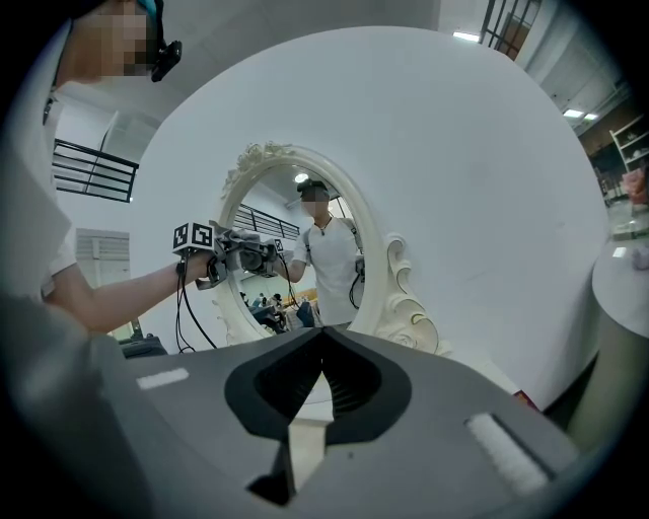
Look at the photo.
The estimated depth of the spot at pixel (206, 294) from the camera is 49.8 centimetres.
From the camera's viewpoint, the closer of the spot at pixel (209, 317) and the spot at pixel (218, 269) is the spot at pixel (218, 269).
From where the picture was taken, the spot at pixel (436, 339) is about 27.9 centimetres away.
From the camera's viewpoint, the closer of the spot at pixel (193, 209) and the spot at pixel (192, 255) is the spot at pixel (192, 255).
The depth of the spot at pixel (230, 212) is 48.9 centimetres.
